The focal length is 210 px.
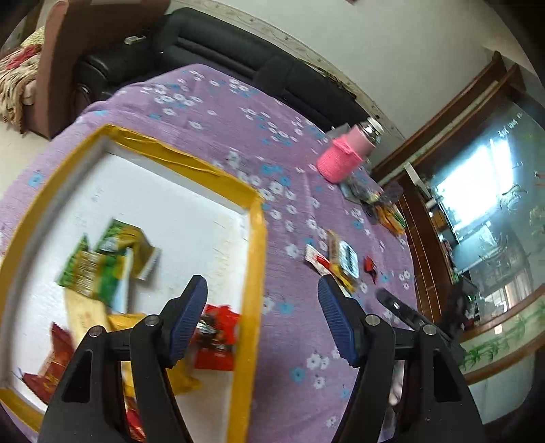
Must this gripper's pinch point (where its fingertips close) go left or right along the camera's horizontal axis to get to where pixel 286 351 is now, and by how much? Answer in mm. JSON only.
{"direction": "right", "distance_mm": 28}

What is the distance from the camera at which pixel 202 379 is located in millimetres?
148

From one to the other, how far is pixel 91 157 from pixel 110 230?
4.29 inches

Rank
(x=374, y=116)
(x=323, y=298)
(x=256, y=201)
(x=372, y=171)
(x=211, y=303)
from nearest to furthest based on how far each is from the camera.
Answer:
(x=323, y=298)
(x=211, y=303)
(x=256, y=201)
(x=374, y=116)
(x=372, y=171)

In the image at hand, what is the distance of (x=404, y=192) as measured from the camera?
1.213m

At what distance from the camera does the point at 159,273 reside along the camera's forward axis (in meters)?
0.182

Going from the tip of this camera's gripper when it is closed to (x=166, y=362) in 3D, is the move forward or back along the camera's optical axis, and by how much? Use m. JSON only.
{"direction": "back", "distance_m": 0.072}

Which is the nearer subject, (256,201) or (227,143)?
(256,201)

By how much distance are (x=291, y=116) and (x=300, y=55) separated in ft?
3.643

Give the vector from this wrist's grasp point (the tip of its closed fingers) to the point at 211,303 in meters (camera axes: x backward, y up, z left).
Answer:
(-0.065, -0.045, 0.051)

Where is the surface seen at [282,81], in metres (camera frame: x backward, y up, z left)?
(-1.125, 0.914, -0.125)

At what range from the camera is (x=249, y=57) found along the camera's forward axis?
1.024 m

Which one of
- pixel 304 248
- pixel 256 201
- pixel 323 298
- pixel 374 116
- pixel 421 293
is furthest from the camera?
pixel 374 116

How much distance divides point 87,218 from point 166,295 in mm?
114

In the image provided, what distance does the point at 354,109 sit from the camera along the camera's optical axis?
130.2 centimetres

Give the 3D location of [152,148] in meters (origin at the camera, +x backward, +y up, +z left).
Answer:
(-0.209, 0.088, 0.128)

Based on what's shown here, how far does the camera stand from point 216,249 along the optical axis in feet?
0.760

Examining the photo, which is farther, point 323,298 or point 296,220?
point 296,220

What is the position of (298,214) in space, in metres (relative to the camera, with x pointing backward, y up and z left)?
(-0.348, 0.016, -0.059)

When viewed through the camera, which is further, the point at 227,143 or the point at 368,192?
the point at 368,192

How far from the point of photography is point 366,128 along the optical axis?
1.264ft

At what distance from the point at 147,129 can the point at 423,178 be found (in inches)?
65.39

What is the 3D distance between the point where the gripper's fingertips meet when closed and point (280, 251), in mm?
158

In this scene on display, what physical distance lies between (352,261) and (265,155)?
25.0 cm

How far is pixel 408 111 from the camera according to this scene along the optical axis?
4.368ft

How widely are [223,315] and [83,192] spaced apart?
0.642ft

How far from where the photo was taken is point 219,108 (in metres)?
0.388
